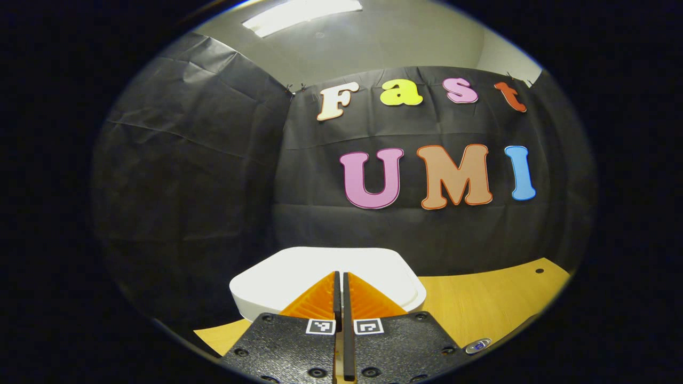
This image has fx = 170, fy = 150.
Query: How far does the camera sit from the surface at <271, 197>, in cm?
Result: 88.3cm
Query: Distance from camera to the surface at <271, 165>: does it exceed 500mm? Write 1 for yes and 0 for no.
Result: 1
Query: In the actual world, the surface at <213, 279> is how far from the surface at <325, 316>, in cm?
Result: 67.7cm
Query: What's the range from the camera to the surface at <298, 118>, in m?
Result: 1.008m
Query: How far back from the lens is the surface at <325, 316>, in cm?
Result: 7.4cm
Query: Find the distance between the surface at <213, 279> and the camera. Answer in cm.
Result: 43.3cm
